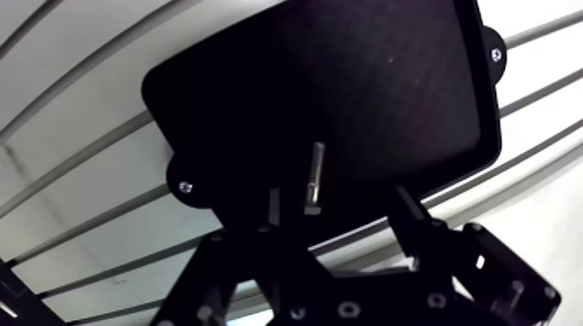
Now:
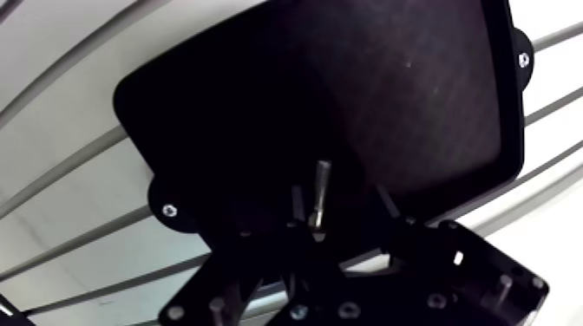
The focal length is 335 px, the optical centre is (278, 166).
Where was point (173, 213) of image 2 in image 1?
[189, 189]
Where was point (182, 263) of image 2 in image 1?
[194, 240]
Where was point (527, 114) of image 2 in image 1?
[501, 106]
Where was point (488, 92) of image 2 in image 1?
[464, 84]
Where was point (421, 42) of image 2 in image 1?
[401, 41]
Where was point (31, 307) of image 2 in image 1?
[46, 289]
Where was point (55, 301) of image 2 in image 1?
[71, 281]
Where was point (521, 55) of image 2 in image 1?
[494, 50]
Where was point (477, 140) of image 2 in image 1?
[457, 127]
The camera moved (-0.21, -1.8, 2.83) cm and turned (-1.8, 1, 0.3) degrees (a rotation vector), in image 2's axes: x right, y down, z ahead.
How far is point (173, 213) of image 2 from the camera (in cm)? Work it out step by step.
Match in image 1: (189, 189)
Lens distortion: small
Without the rotation = (189, 189) rotated by (1.8, -1, -0.3) degrees = (183, 179)
Disparity in y = 179 - 213 = -34 px
Pixels from centre = 179 - 166 = 13 px
Depth = (focal length × move down - pixels from centre × move ahead) / disparity = (335 × (-1.8) - 13 × 2.83) / (-34) = (-603 - 36.79) / (-34) = -639.79 / (-34) = 18.8 cm
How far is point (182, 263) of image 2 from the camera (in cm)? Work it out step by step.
Match in image 1: (194, 240)
Lens distortion: too large to triangulate
Depth by eye ≈ 21.6 cm
